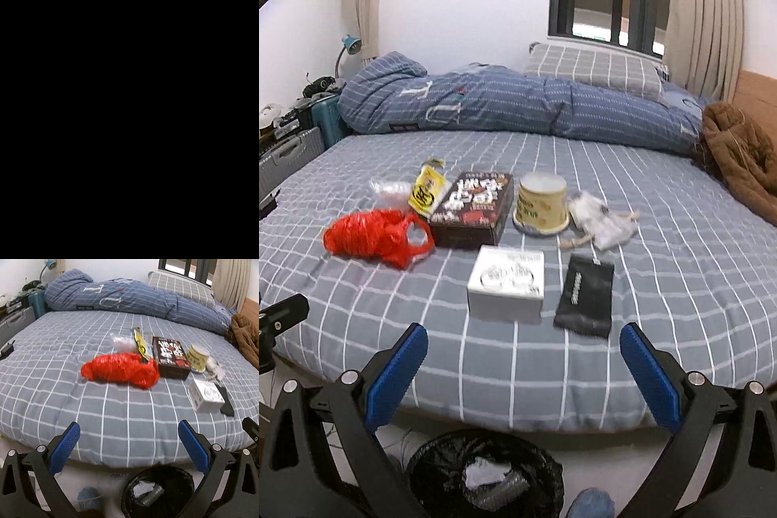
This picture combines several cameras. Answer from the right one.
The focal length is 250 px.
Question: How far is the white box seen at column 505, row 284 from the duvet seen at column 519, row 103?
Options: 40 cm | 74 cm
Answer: 74 cm

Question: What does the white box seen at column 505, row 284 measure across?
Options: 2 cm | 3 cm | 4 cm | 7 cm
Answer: 7 cm

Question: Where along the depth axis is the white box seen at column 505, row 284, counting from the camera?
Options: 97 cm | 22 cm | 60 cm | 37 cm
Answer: 22 cm

